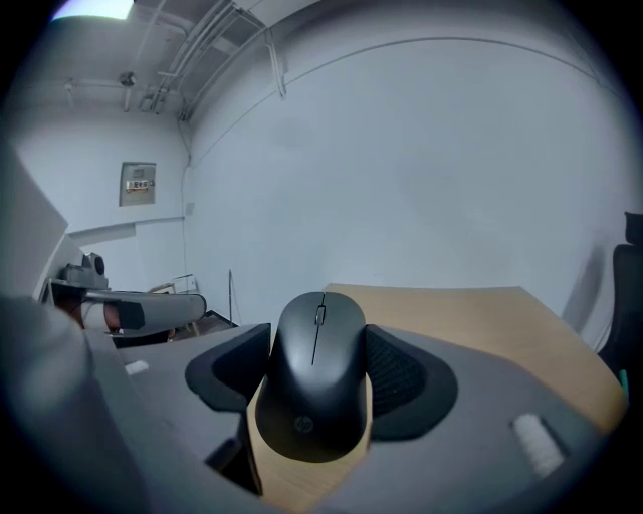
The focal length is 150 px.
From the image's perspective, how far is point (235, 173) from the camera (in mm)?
1029

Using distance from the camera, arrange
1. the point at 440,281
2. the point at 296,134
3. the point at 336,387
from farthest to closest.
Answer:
the point at 296,134 > the point at 440,281 > the point at 336,387

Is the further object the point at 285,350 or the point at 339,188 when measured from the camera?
the point at 339,188

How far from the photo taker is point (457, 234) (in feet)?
1.601

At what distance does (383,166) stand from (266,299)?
1134mm

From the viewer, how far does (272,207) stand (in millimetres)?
905

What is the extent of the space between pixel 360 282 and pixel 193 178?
217.7cm

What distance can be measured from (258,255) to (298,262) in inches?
14.17

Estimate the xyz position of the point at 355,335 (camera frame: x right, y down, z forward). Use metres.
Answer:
(0.022, 0.052, 0.088)

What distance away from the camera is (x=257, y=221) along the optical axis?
992mm

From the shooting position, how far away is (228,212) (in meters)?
1.147

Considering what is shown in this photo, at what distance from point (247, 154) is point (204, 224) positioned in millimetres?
969

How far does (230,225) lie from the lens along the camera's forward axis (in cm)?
115.9

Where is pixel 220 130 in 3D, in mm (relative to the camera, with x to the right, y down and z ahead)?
(-958, -1188, 1059)

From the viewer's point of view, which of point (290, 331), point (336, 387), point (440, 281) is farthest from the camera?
point (440, 281)

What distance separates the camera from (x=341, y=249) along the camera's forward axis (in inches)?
29.39

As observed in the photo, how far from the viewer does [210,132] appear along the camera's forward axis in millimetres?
1147

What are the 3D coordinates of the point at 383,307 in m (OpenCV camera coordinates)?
(0.224, 0.193, 0.503)

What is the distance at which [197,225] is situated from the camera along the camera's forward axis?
60.04 inches

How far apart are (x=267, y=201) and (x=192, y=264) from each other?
167.9 centimetres

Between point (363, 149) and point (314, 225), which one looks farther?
point (314, 225)

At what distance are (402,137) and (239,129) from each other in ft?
3.949

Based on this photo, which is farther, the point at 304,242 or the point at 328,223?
the point at 304,242
